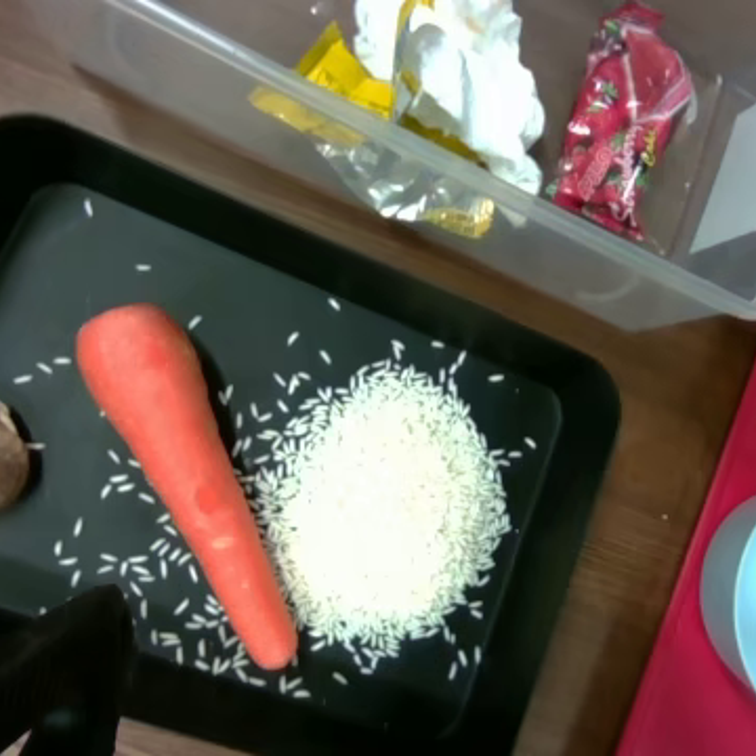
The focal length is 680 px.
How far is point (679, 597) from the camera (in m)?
0.327
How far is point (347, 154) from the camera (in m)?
0.253
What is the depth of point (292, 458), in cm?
28.9
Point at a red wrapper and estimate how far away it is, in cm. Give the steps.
Location: (633, 97)
Edge pixels: (578, 101), (669, 132)
Size in pixels = √((669 - 578)² + (132 - 101)²) = 96 px
Actual size ≈ 4.8 cm
Distance = focal length · actual size / size in pixels = 680 · 4.8 / 96 = 34.0 cm
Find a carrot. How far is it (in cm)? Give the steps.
Location: (135, 347)
Edge pixels: (107, 312), (291, 618)
Size in pixels = √((291 - 107)² + (618 - 312)²) = 357 px
Actual size ≈ 13.5 cm
Distance = focal length · actual size / size in pixels = 680 · 13.5 / 357 = 25.7 cm
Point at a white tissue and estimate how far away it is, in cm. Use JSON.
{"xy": [475, 101], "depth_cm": 28.6}
